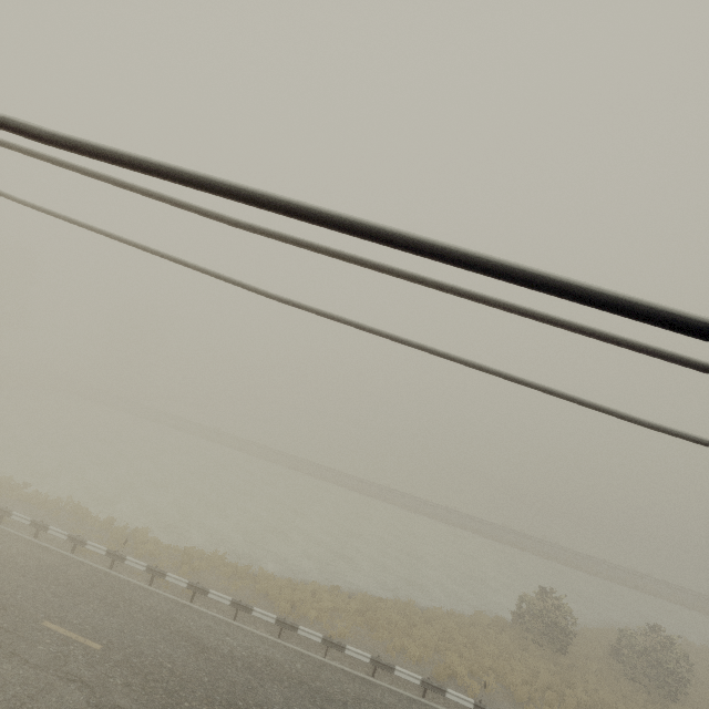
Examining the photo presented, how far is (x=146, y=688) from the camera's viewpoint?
34.8 feet

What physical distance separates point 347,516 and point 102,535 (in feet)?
68.9

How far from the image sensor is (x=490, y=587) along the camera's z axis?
27.1m

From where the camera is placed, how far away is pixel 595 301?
1149mm

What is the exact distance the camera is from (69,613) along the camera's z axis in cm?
1248

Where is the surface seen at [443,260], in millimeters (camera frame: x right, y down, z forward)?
(315, -330, 1251)

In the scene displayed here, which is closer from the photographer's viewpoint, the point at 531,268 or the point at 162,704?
the point at 531,268

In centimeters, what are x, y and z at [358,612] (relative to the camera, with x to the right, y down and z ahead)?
(20, 1327, 1827)

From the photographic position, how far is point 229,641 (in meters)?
13.4

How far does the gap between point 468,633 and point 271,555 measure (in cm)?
1193

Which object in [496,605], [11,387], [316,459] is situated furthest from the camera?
[316,459]

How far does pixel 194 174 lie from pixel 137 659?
1593 centimetres

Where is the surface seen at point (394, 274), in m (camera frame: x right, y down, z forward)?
(0.30, -0.59, 2.59)

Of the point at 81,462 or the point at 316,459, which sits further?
the point at 316,459

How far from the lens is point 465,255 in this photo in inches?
47.8

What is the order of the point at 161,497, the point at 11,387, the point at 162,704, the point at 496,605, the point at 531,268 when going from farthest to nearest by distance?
1. the point at 11,387
2. the point at 161,497
3. the point at 496,605
4. the point at 162,704
5. the point at 531,268

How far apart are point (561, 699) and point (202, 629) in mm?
16487

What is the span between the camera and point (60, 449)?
1163 inches

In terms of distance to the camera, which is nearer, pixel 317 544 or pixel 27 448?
pixel 317 544

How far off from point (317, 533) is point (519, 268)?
3056 cm
